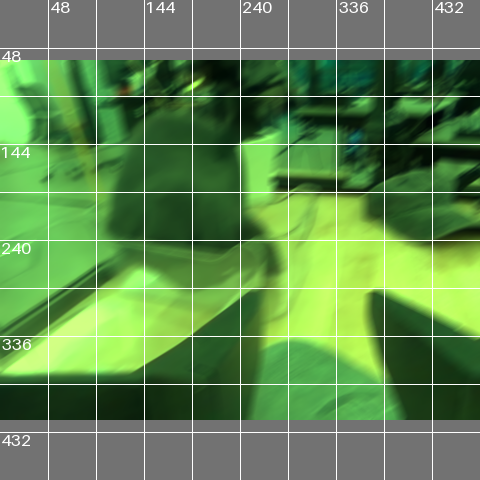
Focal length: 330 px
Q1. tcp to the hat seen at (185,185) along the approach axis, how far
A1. 24.8 centimetres

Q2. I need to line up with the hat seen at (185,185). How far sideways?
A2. left by 11.5 centimetres

